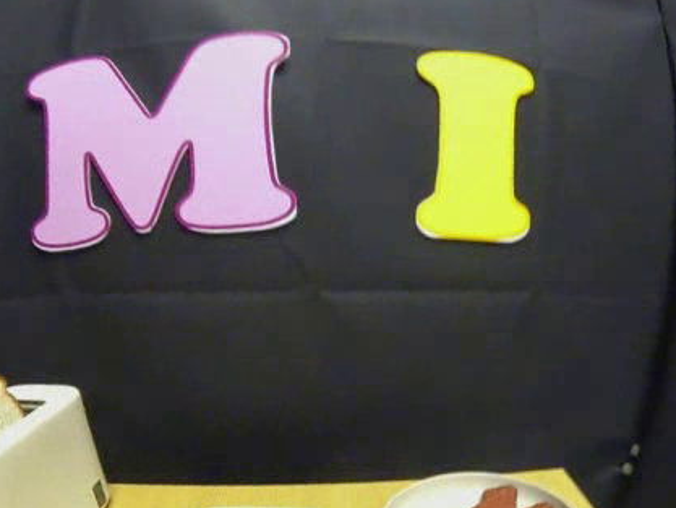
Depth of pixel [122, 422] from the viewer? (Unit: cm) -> It's 63.9 centimeters away.
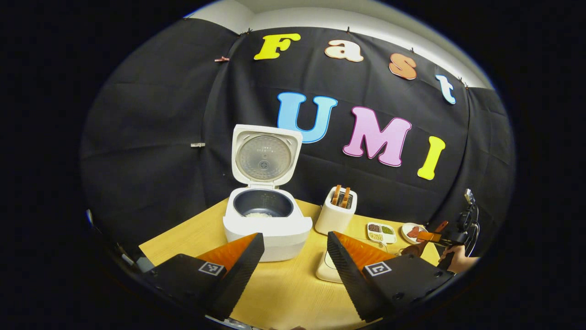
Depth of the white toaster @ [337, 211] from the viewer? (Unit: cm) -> It's 47.9 centimeters away.
